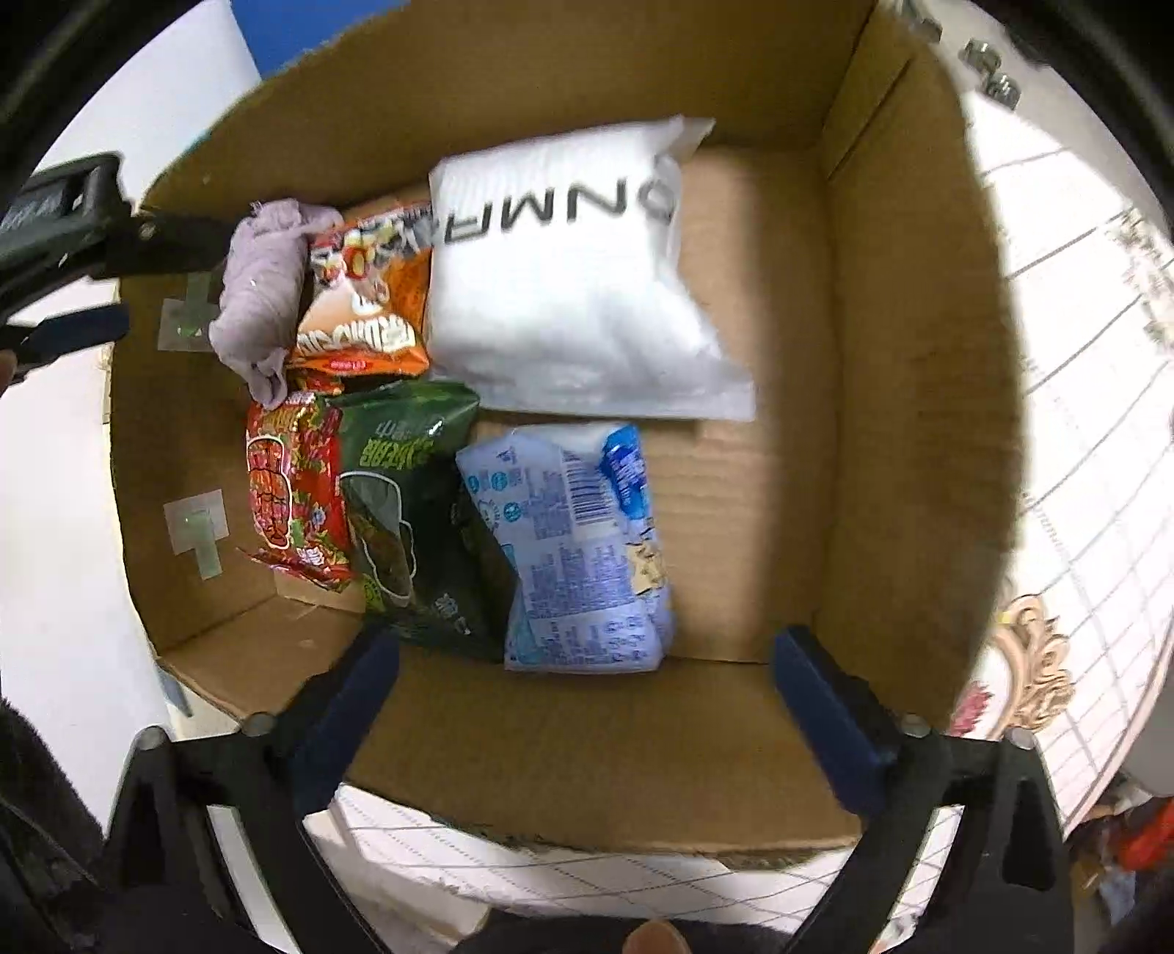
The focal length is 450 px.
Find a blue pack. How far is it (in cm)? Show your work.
Pixel: (560, 494)
Edge pixels: (543, 425), (591, 672)
Size in the image = √((591 − 543)² + (672 − 425)²) = 252 px
Actual size ≈ 9.4 cm
Depth = focal length × actual size ÷ size in the image = 450 × 9.4 ÷ 252 = 16.8 cm
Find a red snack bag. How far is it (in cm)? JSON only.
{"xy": [291, 442], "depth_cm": 17.6}
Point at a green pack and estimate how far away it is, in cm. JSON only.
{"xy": [401, 432], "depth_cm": 16.1}
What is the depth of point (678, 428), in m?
0.179
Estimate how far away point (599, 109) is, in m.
0.132
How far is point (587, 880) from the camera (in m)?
0.257
